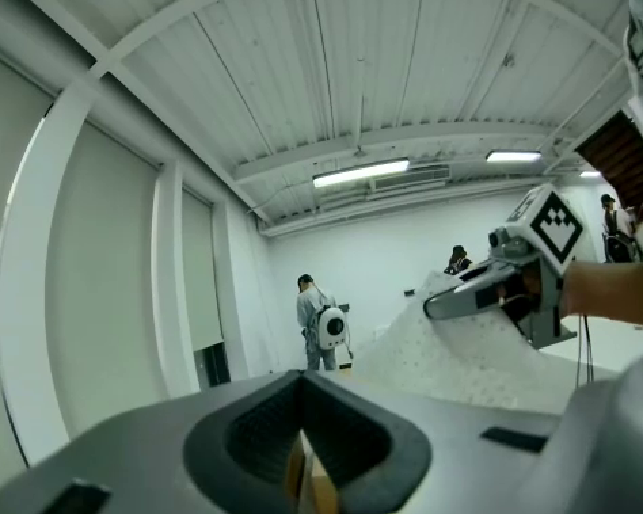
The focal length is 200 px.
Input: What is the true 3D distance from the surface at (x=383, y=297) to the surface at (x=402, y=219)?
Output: About 1.42 meters
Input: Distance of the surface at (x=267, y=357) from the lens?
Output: About 2.39 meters
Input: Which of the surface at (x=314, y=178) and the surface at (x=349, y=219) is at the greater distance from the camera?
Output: The surface at (x=349, y=219)
